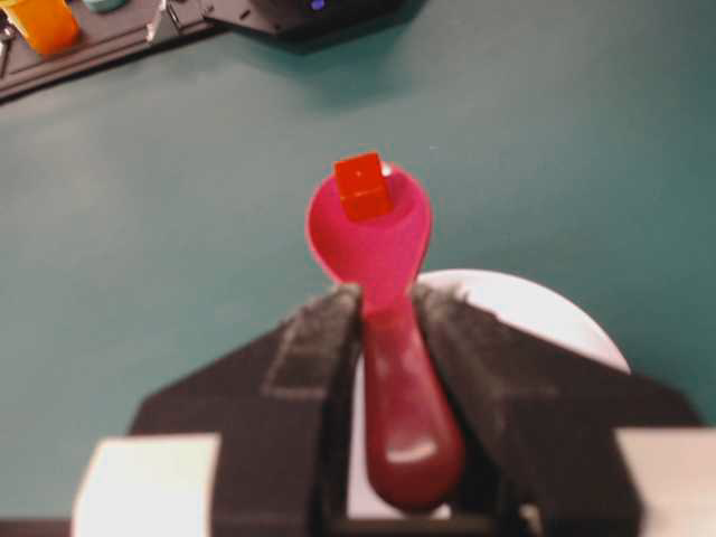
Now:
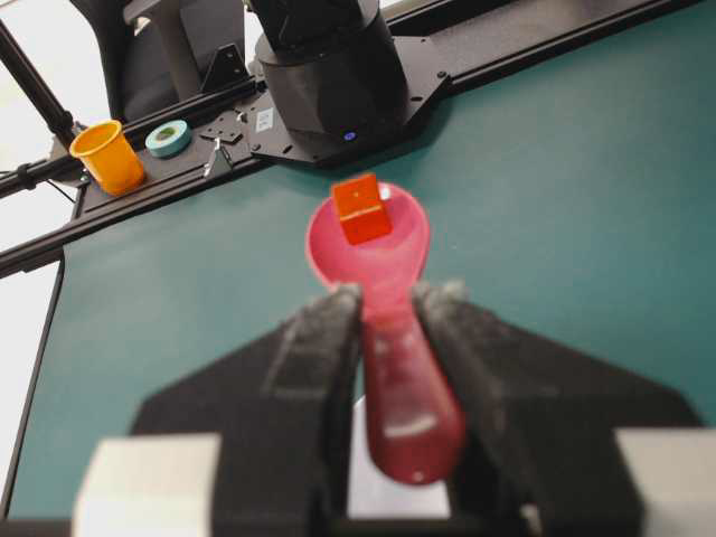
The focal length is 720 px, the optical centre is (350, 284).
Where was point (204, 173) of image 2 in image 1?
[147, 37]
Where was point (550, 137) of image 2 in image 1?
[547, 23]
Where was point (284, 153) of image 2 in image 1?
[241, 20]
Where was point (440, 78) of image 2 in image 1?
out of view
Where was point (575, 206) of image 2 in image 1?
[569, 109]
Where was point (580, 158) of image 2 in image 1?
[578, 52]
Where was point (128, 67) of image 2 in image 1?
out of view
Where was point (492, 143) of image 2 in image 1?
[480, 26]
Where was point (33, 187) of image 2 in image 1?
out of view
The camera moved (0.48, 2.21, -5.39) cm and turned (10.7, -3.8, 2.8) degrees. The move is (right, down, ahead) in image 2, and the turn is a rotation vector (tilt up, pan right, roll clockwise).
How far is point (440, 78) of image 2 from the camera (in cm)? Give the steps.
Match in image 1: out of view, so can't triangulate
Depth by eye ≈ 63.5 cm
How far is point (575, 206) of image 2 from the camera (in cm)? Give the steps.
Match in image 1: (569, 109)
Lens distortion: small
With the camera's turn undone = (569, 109) rotated by (-10.7, 3.8, -2.8) degrees = (610, 233)
Disparity in x = 610 − 575 = 35 px
Pixels from centre = 610 − 350 = 260 px
Depth = (focal length × move right − pixels from centre × move ahead) / disparity = (720 × 0.48 − 260 × (-5.39)) / 35 = (345.6 − (-1401.4)) / 35 = 1747 / 35 = 49.9 cm
